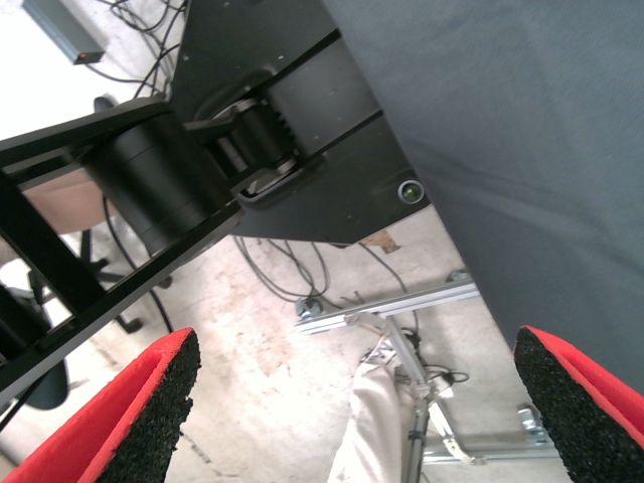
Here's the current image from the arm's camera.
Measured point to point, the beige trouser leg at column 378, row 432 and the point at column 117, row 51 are 1.45 m apart.
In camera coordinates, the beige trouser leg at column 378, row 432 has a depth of 1.17 m.
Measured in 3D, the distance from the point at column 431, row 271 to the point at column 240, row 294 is 0.79 m.
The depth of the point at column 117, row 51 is 1.23 m.
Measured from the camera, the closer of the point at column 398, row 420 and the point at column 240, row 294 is the point at column 398, row 420.
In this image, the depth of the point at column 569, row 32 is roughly 0.15 m.
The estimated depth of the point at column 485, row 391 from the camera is 1.42 m.
